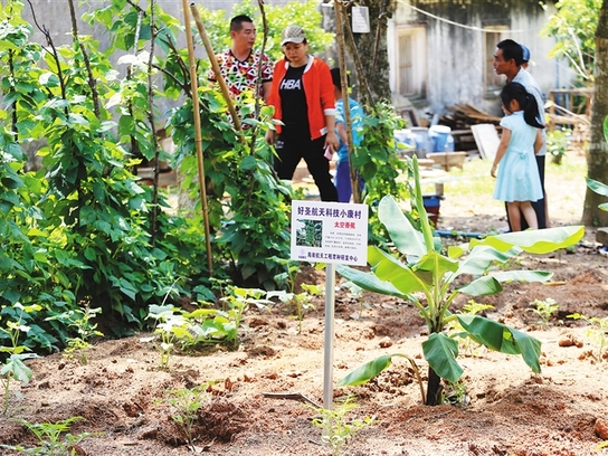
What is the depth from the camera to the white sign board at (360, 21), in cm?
908.6
